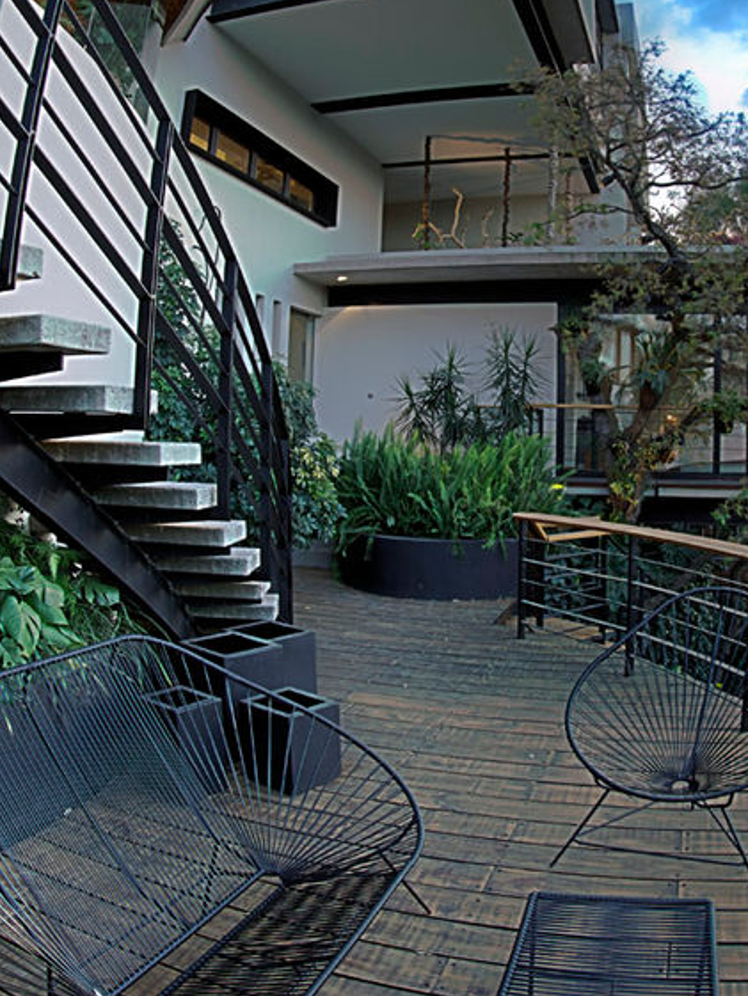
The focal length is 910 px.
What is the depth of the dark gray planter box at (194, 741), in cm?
327.8
